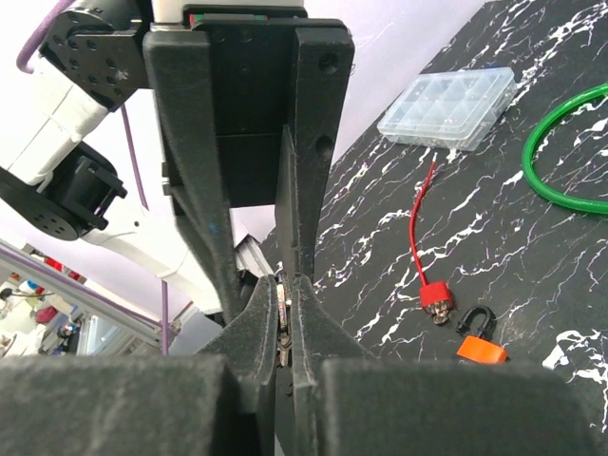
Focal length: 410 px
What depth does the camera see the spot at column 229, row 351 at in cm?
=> The distance from the camera to the spot at column 229, row 351 is 8.1cm.
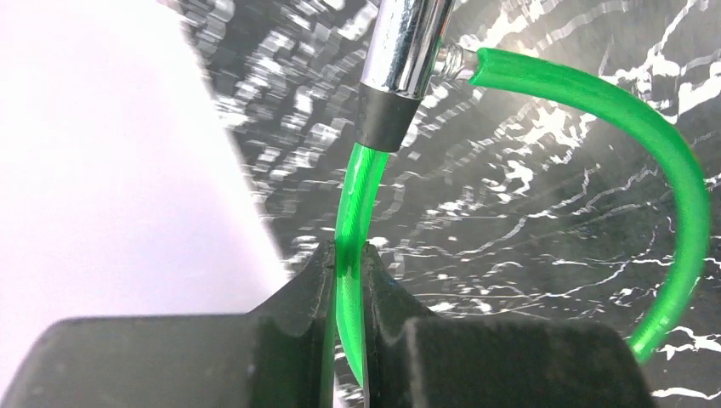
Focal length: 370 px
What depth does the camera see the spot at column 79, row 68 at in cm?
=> The distance from the camera to the spot at column 79, row 68 is 51.2cm.
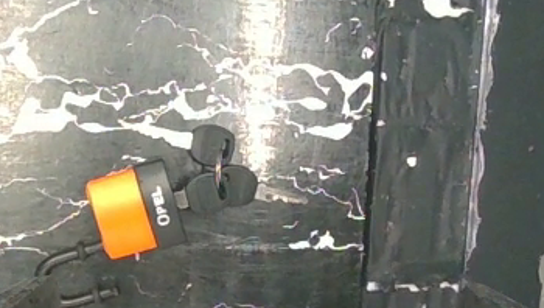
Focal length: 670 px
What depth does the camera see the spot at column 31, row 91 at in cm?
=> The distance from the camera to the spot at column 31, row 91 is 34.7cm.
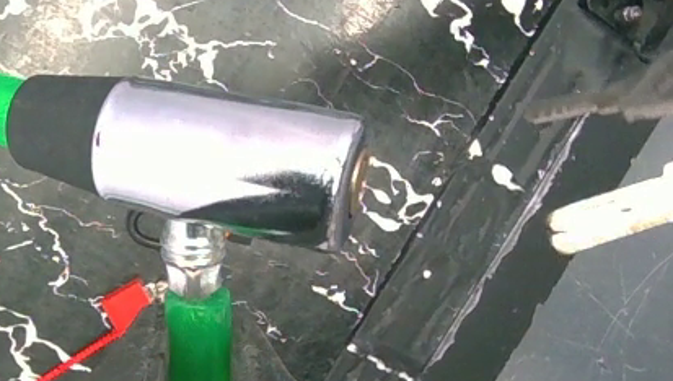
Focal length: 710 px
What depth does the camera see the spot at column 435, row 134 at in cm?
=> The distance from the camera to the spot at column 435, row 134 is 52.8cm.
